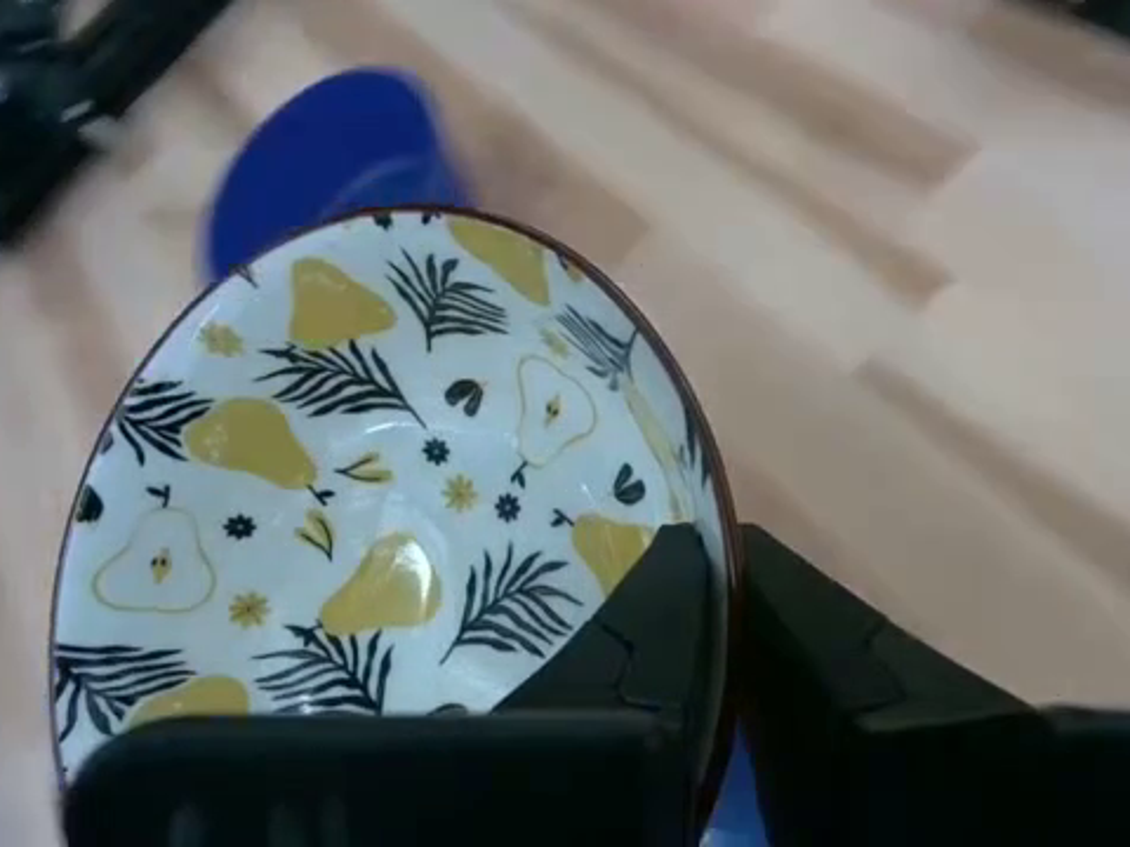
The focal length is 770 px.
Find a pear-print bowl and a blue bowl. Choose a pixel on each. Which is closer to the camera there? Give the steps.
Pear-print bowl: at (403, 450), depth ≈ 15.1 cm
Blue bowl: at (342, 154), depth ≈ 35.1 cm
Compare the depths: 15.1 < 35.1
Closer: pear-print bowl
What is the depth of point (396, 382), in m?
0.15
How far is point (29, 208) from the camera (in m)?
0.48
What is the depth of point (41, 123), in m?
0.47
